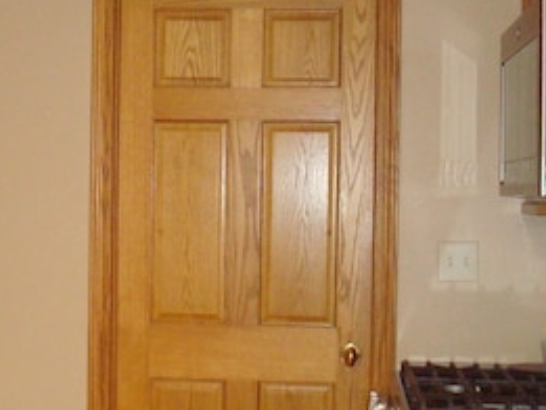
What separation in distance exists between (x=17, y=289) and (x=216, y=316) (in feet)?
1.91

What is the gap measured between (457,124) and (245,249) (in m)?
0.69

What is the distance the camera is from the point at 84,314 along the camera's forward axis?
11.0ft

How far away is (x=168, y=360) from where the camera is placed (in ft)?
11.2

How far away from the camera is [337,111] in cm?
340

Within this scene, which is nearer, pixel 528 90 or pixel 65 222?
pixel 528 90

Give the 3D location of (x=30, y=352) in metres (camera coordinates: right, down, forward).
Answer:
(-0.70, 0.43, 3.35)

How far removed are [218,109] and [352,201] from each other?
467 millimetres

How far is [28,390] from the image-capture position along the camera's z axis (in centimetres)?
335

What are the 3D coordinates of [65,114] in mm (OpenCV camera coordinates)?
(-594, -262, 3349)

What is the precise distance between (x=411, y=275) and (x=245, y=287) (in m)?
0.47

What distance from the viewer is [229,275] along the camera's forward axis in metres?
3.42

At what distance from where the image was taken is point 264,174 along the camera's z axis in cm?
341

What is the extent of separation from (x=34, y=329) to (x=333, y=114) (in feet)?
3.48

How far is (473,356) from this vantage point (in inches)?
132

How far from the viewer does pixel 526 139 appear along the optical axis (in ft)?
8.73

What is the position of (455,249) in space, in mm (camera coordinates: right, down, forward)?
(504, 127, 3344)

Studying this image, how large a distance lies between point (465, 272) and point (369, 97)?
1.85 feet

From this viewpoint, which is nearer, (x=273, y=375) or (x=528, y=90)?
(x=528, y=90)

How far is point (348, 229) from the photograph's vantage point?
340 cm
